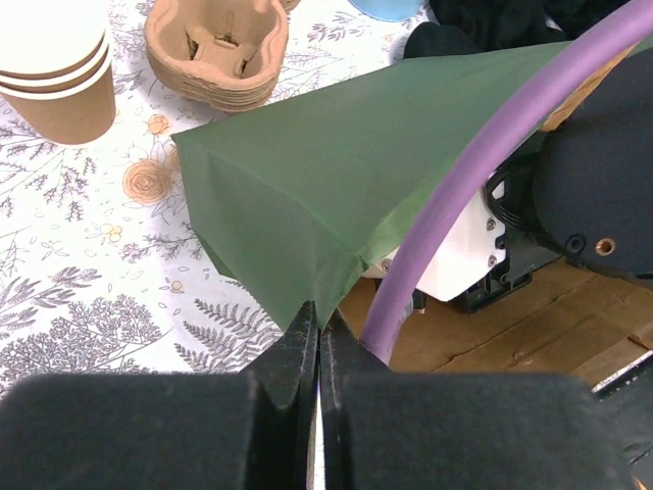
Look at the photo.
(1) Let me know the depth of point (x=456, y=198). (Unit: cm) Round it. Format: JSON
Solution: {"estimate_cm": 10}
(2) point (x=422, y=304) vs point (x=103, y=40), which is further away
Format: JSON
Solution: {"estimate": "point (x=103, y=40)"}
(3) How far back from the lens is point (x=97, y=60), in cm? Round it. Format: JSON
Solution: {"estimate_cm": 28}
